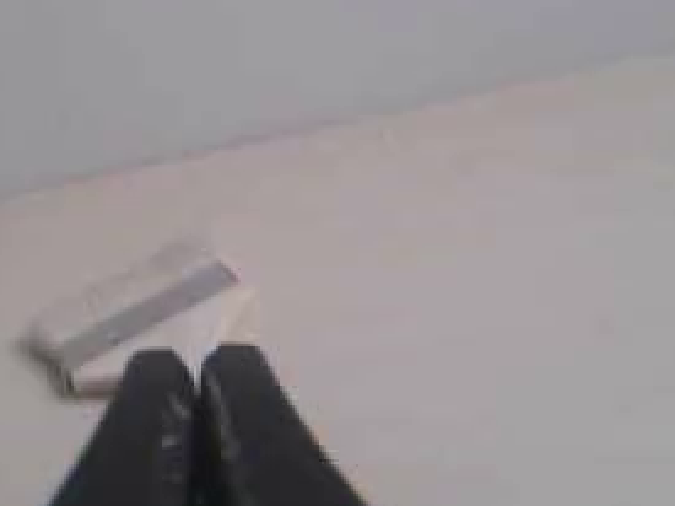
dist the point at <303, 170> to the point at <622, 374>? I need it in inches.

10.3 in

I'd like the distance from the camera to the point at <511, 313>. I need it in inches.

20.7 in

What's the z-distance of the point at <641, 165> from the camera? I need it in inches.

23.4 in

Is the point at <654, 227> more distant from the camera than 40 in?

no

